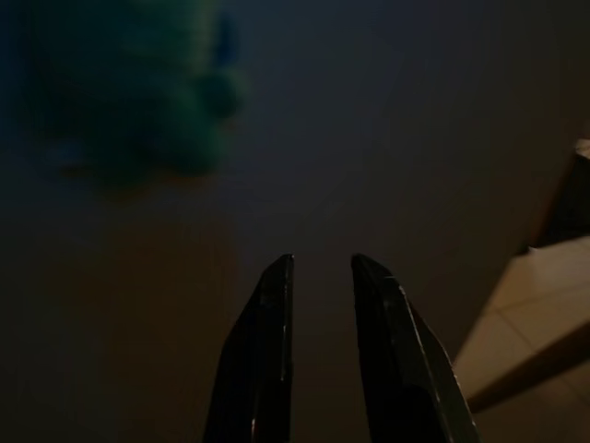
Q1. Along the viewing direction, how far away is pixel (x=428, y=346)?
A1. approximately 7.5 cm

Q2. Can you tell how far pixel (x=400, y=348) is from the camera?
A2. approximately 7.4 cm

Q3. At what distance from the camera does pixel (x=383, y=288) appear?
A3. approximately 8.9 cm

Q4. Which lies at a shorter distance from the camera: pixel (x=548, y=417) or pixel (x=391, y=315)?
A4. pixel (x=391, y=315)

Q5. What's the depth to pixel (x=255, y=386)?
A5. approximately 6.7 cm

